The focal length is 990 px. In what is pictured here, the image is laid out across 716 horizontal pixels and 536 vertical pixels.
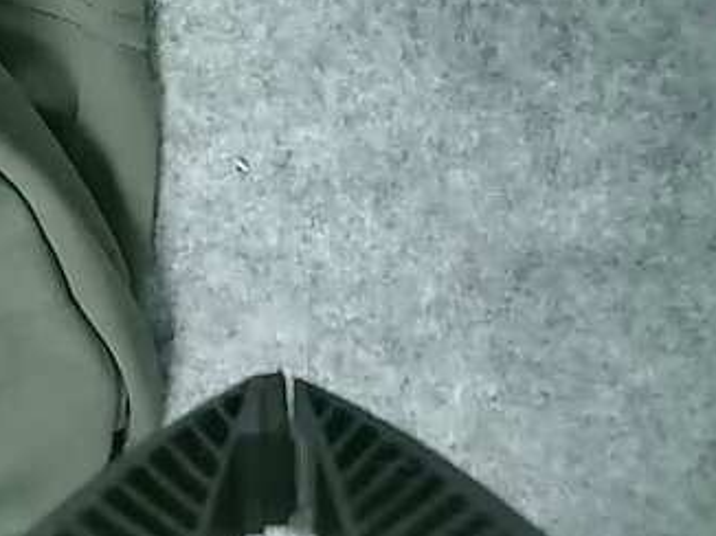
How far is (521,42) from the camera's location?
9.26 inches

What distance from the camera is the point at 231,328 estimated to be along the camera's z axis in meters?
0.250

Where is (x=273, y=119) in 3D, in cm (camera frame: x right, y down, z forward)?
(-2.1, -3.6, 23.9)

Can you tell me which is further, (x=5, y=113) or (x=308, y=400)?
(x=5, y=113)

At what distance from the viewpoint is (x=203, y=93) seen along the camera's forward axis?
0.782 ft

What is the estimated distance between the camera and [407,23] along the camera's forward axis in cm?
23.5

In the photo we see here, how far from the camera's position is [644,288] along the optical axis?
0.811 ft

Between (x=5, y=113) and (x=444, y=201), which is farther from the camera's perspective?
(x=444, y=201)

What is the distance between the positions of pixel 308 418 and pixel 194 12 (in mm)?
140

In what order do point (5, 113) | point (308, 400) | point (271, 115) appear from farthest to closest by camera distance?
1. point (271, 115)
2. point (5, 113)
3. point (308, 400)

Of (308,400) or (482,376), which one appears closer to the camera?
(308,400)

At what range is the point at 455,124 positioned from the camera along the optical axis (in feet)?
0.784

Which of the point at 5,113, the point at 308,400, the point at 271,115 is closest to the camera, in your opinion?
the point at 308,400

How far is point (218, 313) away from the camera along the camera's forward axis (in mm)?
249

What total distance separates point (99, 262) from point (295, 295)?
0.051m

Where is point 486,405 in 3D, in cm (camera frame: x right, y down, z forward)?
(3.3, 3.5, 25.4)

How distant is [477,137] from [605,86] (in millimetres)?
32

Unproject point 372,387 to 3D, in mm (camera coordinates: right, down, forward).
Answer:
(4, 30, 253)

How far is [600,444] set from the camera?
256 mm

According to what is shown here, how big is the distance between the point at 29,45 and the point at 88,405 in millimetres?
84

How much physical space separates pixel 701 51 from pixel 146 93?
0.433 ft

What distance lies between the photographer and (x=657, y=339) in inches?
9.83
